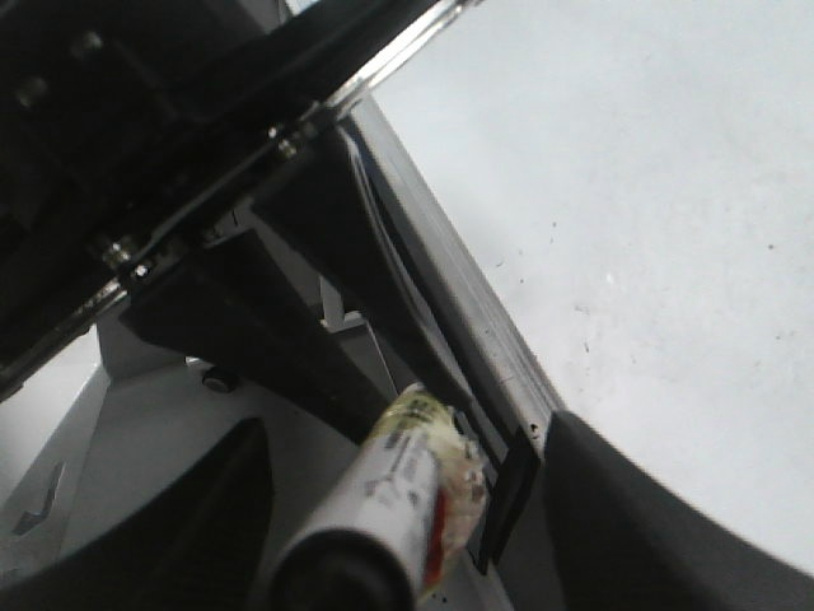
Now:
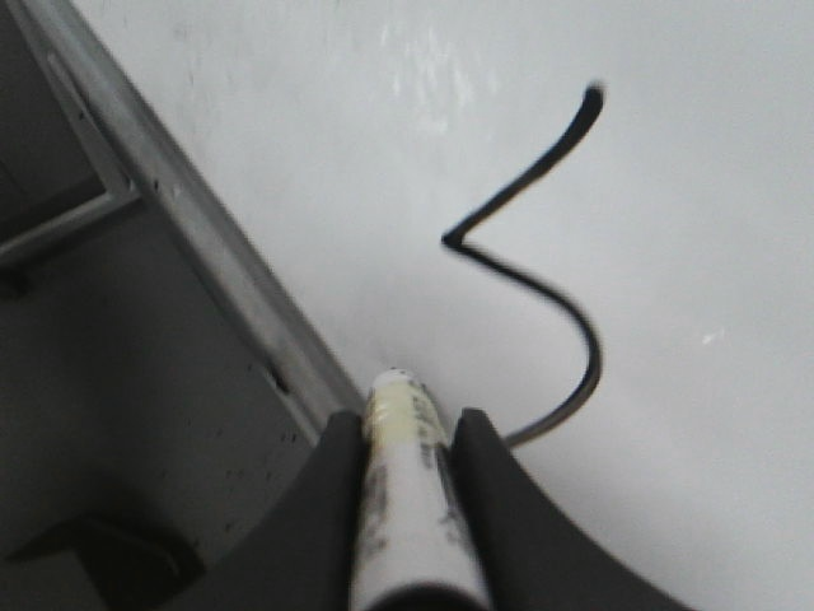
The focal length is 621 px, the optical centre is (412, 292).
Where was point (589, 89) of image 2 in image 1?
out of view
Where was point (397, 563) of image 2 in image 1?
moved
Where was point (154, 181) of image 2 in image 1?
[532, 423]
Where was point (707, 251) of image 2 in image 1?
out of view
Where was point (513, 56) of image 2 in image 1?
out of view
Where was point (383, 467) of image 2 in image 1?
moved
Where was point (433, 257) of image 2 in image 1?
out of view
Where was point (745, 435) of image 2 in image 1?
out of view
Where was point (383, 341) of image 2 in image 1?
out of view
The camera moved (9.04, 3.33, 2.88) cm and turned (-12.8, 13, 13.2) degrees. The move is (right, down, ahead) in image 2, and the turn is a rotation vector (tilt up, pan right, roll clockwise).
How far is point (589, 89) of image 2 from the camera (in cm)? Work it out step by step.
In image 1: out of view, so can't triangulate
Estimated depth ≈ 16.2 cm
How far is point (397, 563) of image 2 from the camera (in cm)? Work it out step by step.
In image 1: it moved, so can't triangulate
Estimated depth ≈ 6.7 cm
